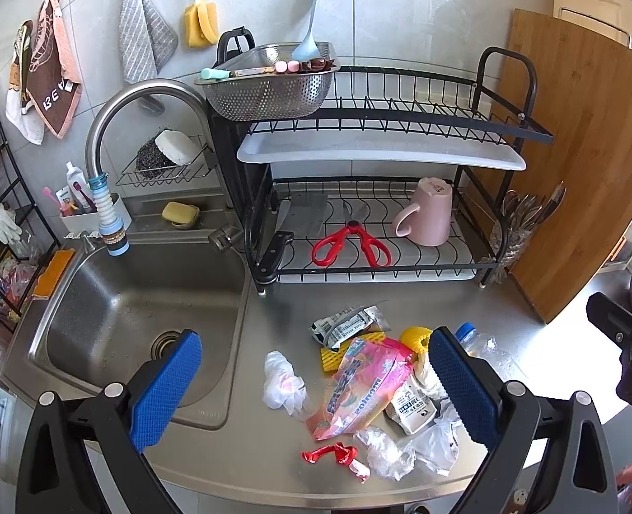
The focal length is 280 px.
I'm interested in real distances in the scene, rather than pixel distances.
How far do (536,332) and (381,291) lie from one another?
30.8 cm

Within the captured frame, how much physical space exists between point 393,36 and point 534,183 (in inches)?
13.93

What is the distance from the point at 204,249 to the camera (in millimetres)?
590

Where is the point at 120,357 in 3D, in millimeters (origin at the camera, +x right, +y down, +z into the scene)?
(-529, 275, 582)

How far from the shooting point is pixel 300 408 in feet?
1.061

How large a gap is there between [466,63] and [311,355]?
575 mm

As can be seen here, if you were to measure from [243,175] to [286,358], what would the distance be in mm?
263

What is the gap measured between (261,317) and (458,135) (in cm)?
39.3

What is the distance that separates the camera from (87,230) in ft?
1.854

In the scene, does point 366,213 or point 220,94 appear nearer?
point 220,94

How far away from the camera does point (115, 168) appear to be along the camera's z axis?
53.6 centimetres

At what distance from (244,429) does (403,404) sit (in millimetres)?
212

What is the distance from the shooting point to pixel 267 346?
39.9 centimetres

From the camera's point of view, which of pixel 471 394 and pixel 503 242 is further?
pixel 503 242

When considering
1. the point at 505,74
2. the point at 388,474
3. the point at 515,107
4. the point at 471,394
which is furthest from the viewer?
the point at 505,74

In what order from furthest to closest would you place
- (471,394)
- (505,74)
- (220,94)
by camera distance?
(505,74)
(220,94)
(471,394)

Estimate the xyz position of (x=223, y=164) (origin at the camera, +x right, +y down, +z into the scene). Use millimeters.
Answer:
(-116, -116, 324)

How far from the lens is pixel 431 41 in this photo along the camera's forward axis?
346 mm

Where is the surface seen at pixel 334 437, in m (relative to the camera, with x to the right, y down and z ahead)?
(0.024, 0.233, 0.304)

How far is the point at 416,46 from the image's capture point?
1.174ft

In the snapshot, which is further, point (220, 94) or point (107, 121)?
point (107, 121)

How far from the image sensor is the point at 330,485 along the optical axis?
25.8cm

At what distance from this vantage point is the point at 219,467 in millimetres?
271
